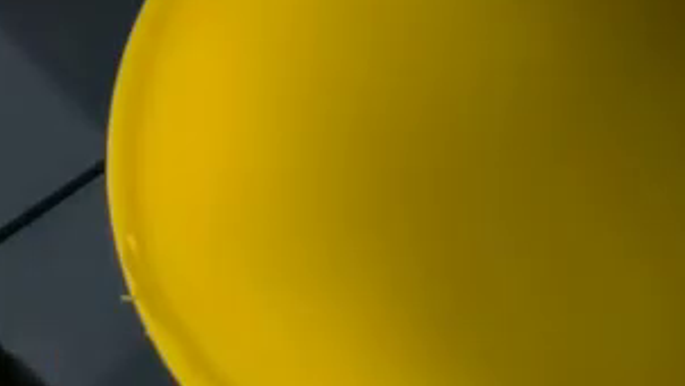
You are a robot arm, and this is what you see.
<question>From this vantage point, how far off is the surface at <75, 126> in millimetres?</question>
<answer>358</answer>
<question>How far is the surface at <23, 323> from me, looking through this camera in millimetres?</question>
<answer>303</answer>
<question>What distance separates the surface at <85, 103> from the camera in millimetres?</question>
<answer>366</answer>
